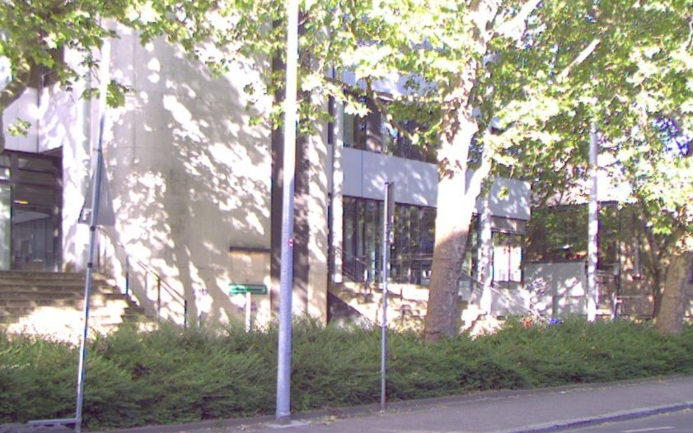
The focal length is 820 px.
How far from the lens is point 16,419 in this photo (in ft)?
26.6

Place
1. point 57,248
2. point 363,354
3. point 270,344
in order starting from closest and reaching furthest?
point 270,344 → point 363,354 → point 57,248

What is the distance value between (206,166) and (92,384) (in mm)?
11371

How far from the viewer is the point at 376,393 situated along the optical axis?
1200 centimetres

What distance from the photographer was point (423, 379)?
1269 centimetres

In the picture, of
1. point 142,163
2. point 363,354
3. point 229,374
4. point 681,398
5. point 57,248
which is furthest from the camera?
point 57,248

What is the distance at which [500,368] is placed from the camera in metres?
14.2

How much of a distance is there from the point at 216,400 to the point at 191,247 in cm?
973

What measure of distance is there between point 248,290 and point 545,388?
8.24 metres

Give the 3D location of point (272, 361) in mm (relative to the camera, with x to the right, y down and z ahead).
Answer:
(-1050, 1961, 11360)

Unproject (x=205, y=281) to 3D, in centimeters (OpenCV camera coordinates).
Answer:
(-342, 149, 1951)

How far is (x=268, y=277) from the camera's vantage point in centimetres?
2089

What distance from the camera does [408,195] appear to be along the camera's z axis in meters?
32.5

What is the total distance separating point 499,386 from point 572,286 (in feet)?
112

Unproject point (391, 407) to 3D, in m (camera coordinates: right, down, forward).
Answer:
(0.65, 2.68, 11.90)

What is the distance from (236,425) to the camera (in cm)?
972

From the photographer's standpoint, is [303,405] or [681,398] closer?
[303,405]

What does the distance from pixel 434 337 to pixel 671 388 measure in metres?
5.21

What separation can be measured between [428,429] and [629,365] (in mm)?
8425

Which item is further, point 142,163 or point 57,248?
point 57,248

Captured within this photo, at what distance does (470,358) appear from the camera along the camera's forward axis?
1372 centimetres

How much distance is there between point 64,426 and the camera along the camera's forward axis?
305 inches

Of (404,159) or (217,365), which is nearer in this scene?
(217,365)
